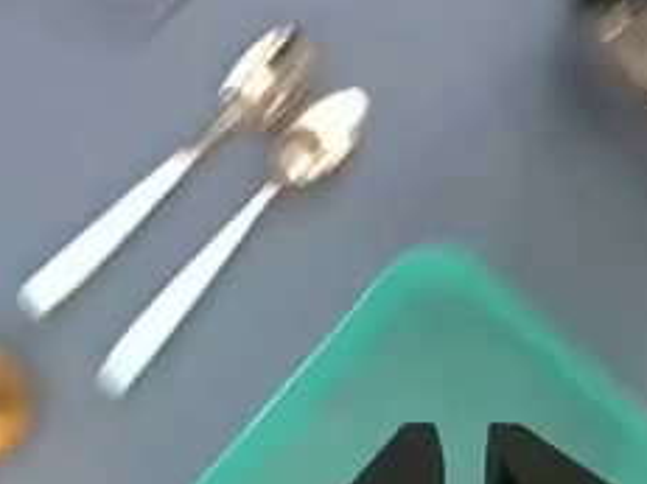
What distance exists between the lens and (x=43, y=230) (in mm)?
397

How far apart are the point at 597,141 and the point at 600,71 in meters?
0.03

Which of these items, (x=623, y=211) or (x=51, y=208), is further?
(x=51, y=208)

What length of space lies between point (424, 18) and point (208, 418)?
0.19 m

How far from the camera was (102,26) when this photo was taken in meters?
0.40

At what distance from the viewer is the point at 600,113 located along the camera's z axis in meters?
0.37

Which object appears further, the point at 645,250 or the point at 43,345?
the point at 43,345

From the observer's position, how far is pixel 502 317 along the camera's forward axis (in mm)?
368

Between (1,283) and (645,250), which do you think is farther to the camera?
(1,283)

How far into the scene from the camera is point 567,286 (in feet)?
1.20

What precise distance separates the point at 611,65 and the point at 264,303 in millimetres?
172

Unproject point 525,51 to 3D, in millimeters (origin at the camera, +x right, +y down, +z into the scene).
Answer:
(83, -77, 375)

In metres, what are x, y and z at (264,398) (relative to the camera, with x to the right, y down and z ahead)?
(-0.024, 0.066, 0.379)

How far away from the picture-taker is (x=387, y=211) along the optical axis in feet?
1.24

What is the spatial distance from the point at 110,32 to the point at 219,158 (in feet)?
0.23

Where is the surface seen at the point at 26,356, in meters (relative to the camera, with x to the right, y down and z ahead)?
(-0.125, 0.049, 0.394)

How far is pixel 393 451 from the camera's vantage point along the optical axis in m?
0.09

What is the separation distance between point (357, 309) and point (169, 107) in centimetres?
11.5

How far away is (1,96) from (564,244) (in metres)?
0.24

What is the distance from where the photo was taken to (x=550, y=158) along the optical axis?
0.37m

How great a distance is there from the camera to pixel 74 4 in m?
0.40
